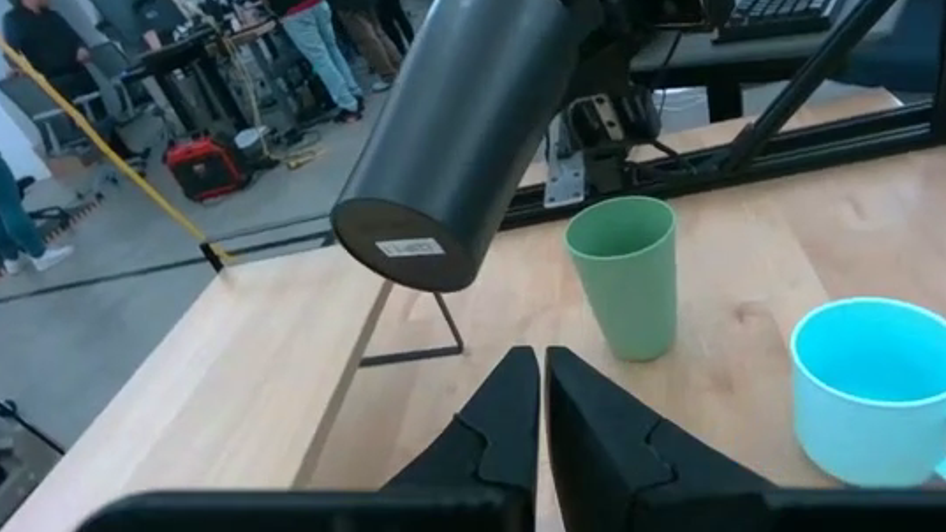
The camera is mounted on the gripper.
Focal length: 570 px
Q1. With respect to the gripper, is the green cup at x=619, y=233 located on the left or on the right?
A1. right

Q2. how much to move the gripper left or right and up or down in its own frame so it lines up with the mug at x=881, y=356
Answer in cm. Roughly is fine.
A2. right 24 cm, down 11 cm

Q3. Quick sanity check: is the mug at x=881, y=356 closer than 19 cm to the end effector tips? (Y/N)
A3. N

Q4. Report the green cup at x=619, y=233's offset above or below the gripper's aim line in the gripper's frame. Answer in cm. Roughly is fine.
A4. down 7 cm

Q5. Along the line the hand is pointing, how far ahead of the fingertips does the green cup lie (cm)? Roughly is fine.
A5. approximately 37 cm

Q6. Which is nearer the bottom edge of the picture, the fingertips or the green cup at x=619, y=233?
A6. the fingertips

